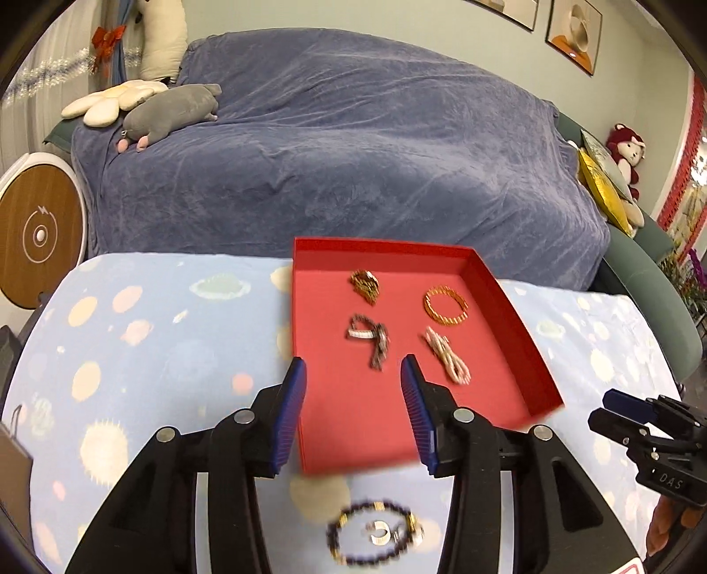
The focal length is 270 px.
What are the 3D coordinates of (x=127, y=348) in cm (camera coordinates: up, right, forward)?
(-5.4, -24.0, 21.2)

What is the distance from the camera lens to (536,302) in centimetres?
36.7

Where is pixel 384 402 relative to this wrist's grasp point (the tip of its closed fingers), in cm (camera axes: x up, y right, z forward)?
(-6.0, 2.7, 10.1)

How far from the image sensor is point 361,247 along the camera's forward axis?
32.2cm

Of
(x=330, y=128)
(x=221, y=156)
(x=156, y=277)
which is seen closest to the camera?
(x=156, y=277)

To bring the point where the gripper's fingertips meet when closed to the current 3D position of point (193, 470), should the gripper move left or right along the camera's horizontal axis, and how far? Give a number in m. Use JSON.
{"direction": "left", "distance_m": 0.049}

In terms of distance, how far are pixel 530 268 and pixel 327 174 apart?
0.78m

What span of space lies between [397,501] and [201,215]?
84.2cm

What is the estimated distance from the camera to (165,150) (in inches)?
24.31

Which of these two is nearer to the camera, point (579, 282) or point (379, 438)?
point (379, 438)

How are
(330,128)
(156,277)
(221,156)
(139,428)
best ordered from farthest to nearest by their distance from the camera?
1. (330,128)
2. (221,156)
3. (156,277)
4. (139,428)

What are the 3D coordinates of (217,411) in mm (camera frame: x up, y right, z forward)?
(-97, -117, 197)

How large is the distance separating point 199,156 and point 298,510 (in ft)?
2.78

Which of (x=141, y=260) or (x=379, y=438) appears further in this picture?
(x=141, y=260)

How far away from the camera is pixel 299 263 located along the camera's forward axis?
323mm

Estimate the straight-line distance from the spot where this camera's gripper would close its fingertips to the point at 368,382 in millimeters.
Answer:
123

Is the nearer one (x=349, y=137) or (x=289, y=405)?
(x=289, y=405)

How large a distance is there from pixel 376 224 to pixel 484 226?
1.157 feet

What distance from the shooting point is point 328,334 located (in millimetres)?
275

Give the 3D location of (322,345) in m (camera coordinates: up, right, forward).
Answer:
(-0.047, -0.032, 0.265)

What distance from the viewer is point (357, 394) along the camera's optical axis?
23.4 cm

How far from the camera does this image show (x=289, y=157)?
67.7 centimetres

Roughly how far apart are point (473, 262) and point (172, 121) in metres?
1.03

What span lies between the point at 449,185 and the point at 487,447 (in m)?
0.81

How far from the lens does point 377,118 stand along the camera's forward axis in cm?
90.2

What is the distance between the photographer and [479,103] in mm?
951

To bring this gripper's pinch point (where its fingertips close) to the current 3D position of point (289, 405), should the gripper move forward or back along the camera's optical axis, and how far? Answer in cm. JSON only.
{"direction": "back", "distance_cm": 4.2}
